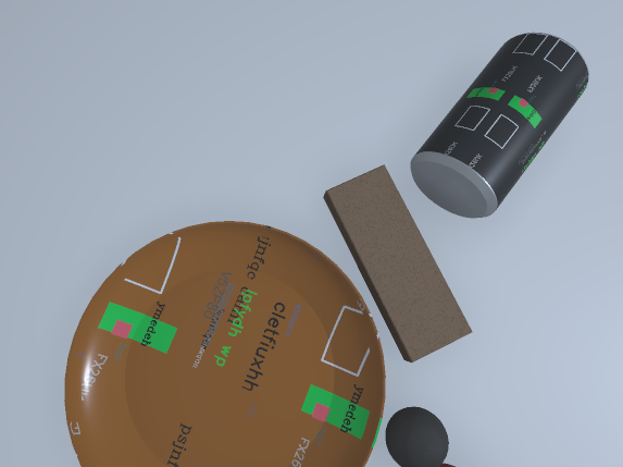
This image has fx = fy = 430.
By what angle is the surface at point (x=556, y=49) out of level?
8 degrees

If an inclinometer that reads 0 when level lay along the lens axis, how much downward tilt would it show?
78 degrees

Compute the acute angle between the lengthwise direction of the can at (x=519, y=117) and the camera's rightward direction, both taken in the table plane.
51 degrees

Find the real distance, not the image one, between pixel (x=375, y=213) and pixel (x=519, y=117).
10.9cm

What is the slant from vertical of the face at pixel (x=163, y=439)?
90 degrees

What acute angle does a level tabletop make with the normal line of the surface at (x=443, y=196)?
0 degrees

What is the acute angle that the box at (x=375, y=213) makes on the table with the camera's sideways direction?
64 degrees

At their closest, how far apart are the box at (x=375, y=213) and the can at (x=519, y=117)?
1.4cm

